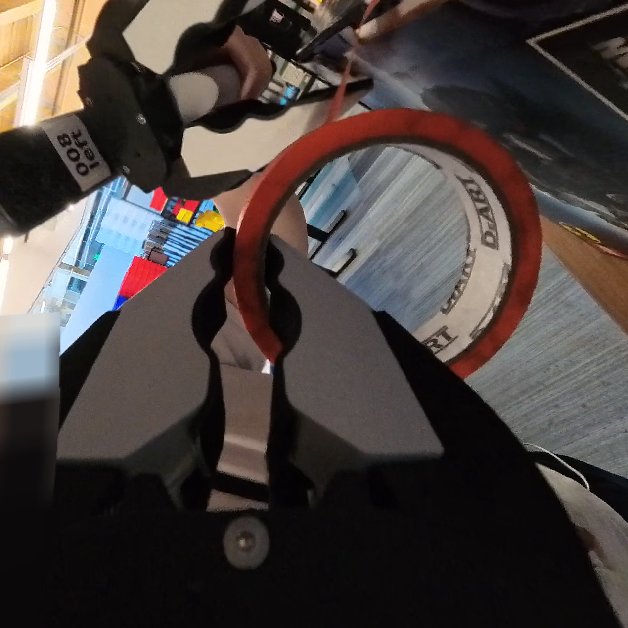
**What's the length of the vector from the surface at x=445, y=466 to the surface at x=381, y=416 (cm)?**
1.2 cm.

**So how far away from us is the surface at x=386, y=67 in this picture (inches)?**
6.1 in.

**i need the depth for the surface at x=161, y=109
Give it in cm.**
18.6 cm.

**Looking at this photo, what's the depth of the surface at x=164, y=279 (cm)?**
9.9 cm.

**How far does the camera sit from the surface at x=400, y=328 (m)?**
0.094 m.

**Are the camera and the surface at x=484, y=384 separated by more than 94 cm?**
Yes.

